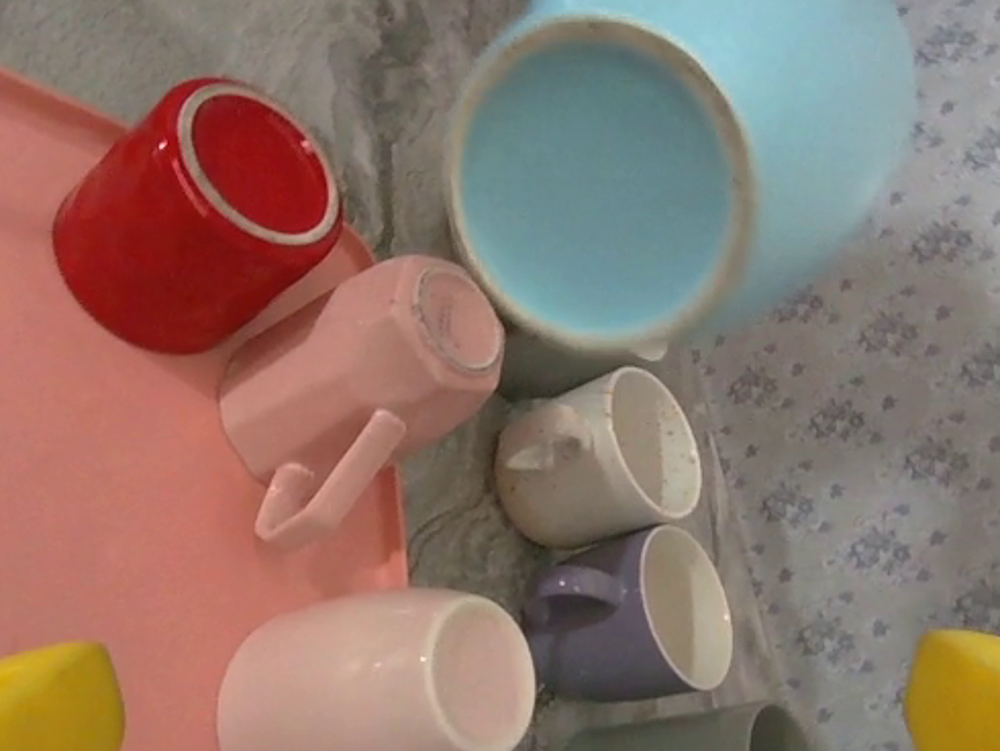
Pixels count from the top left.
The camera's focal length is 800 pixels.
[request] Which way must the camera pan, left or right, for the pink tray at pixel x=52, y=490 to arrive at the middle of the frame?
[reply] left
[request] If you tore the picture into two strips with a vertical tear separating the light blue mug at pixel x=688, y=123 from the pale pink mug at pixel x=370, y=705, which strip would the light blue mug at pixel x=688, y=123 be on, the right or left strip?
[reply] right
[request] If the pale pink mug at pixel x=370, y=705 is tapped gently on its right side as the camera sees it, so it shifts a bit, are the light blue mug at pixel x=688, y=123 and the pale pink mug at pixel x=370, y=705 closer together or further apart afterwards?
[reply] further apart
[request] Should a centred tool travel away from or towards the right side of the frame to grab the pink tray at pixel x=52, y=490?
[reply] away from
